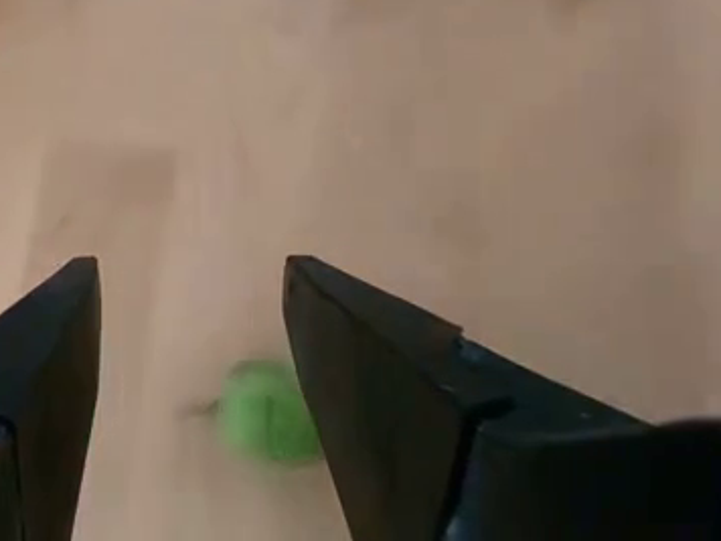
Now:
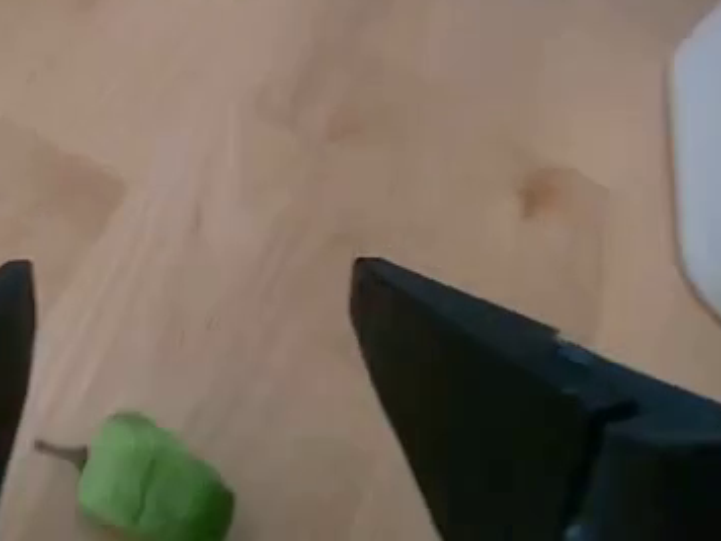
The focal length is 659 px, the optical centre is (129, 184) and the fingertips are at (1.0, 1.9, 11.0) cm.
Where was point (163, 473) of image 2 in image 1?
[277, 407]
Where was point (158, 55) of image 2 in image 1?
[157, 17]
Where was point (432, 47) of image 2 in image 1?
out of view
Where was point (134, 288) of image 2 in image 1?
[214, 247]
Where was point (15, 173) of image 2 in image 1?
[81, 186]
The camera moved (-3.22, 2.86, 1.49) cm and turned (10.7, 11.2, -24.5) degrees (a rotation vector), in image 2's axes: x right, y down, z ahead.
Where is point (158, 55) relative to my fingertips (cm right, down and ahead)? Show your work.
Match in image 1: (157, 17)
Lens distortion: small
With the camera's turn undone = (157, 17) rotated by (-10.7, -11.2, 24.5) degrees = (72, 139)
Parallax in x = 72 - 158 = -86 px
Pixels from centre = 72 - 129 = -57 px
Depth = (focal length * move right - pixels from centre * move ahead) / parallax = (659 * (-3.22) - (-57) * 1.49) / (-86) = (-2121.98 - (-84.93)) / (-86) = -2037.05 / (-86) = 23.7 cm
Right of the camera = (x - centre x) * depth / focal length = (158 - 129) * 23.7 / 659 = 1.0 cm
Down from the camera = (y - centre y) * depth / focal length = (55 - 184) * 23.7 / 659 = -4.6 cm
From the fingertips = (right, down, depth) - fingertips = (1.0, -4.6, 23.7) - (1.0, 1.9, 11.0) = (0.0, -6.5, 12.7) cm
Between the fingers? no
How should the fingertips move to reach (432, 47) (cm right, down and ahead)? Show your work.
Match in image 1: out of view, so can't triangulate
Depth ≈ 24.3 cm
Right of the camera = (x - centre x) * depth / focal length = (432 - 129) * 24.3 / 659 = 11.2 cm
Down from the camera = (y - centre y) * depth / focal length = (47 - 184) * 24.3 / 659 = -5.1 cm
From the fingertips = (right, down, depth) - fingertips = (11.2, -5.1, 24.3) - (1.0, 1.9, 11.0) = (10.2, -7.0, 13.3) cm
Between the fingers? no
